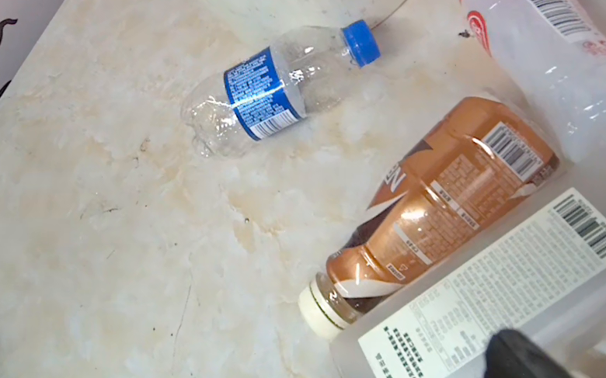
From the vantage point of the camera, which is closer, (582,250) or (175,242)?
(582,250)

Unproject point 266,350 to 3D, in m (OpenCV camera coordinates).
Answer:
(-0.027, 0.095, 0.373)

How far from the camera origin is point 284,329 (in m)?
0.372

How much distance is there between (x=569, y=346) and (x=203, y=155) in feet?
0.938

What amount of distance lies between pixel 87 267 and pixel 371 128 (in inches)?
10.70

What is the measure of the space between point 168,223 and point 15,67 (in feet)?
1.435

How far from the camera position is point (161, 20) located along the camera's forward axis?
0.543 m

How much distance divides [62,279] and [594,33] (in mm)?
439

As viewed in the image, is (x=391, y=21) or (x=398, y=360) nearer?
(x=398, y=360)

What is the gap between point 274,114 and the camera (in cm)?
38.5

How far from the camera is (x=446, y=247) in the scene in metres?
0.306

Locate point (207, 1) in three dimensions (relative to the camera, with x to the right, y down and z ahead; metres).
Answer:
(-0.077, -0.141, 0.397)

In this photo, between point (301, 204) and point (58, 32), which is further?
point (58, 32)

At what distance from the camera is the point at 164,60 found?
1.697 feet

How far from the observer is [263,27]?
0.405 meters

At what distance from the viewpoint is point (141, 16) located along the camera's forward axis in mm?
562

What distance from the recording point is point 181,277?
0.419 meters

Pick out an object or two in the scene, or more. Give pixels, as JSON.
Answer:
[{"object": "clear labelled bottle", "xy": [498, 292]}]
